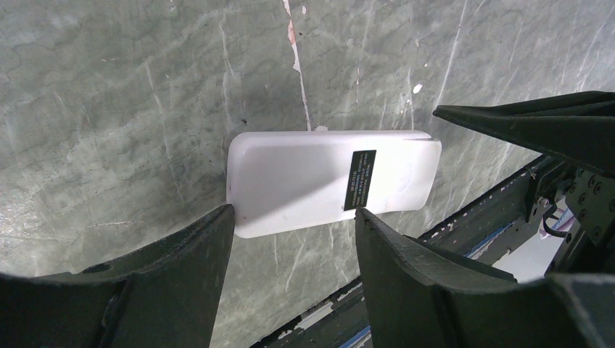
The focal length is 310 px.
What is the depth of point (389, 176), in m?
0.194
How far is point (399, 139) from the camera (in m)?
0.187
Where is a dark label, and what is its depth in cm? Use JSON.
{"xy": [362, 166], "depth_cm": 17.8}
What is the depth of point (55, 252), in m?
0.130
